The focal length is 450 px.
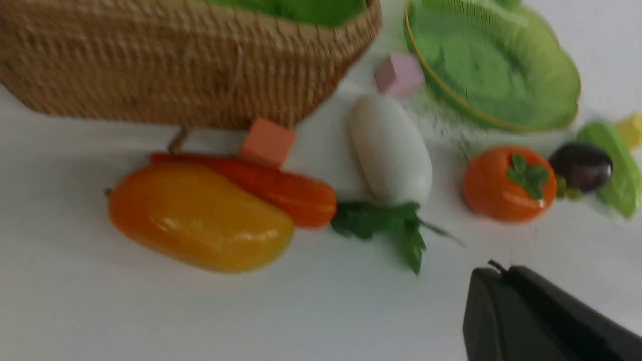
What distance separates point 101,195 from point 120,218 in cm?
5.4

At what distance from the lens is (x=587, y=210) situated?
1.842 ft

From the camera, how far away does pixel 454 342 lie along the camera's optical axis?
0.39 metres

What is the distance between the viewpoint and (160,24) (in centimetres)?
26.4

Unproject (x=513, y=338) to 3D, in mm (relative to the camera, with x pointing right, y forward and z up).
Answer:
(36, 86, -29)

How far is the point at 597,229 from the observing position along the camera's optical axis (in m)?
0.55

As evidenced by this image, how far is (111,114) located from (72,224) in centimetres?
8.4

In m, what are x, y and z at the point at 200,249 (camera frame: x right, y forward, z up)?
(-0.076, 0.279, -0.039)

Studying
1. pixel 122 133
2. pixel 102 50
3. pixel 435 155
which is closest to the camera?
pixel 102 50

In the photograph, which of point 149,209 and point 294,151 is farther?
point 294,151

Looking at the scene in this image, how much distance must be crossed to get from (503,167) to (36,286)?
37.7cm

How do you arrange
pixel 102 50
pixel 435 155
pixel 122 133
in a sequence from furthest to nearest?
pixel 435 155 → pixel 122 133 → pixel 102 50

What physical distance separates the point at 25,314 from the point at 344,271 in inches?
8.75

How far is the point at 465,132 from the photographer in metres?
0.50

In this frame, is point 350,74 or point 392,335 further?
point 350,74

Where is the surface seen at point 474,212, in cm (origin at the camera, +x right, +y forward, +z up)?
(15.8, 47.8, -2.8)

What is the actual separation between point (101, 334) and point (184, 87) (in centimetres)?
16.8

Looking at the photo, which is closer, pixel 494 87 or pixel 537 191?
pixel 537 191

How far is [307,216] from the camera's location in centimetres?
34.3

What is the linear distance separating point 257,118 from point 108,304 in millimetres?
168

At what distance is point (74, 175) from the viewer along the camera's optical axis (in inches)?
12.64

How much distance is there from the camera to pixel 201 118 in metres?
0.35

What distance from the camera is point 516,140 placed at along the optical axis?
52.9 centimetres
